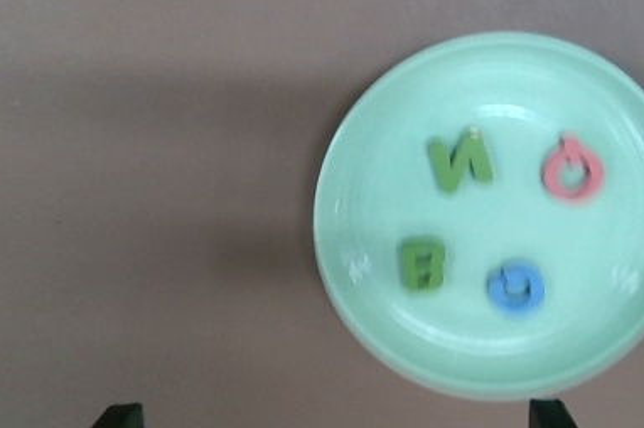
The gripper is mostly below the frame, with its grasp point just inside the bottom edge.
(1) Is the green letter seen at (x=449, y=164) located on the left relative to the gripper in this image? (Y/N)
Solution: N
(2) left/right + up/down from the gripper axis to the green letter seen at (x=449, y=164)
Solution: right: 5 centimetres / up: 4 centimetres
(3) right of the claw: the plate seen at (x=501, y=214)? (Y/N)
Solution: Y
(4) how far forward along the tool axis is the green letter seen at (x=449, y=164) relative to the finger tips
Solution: 20 centimetres
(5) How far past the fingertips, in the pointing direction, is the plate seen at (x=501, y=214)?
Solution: 20 centimetres
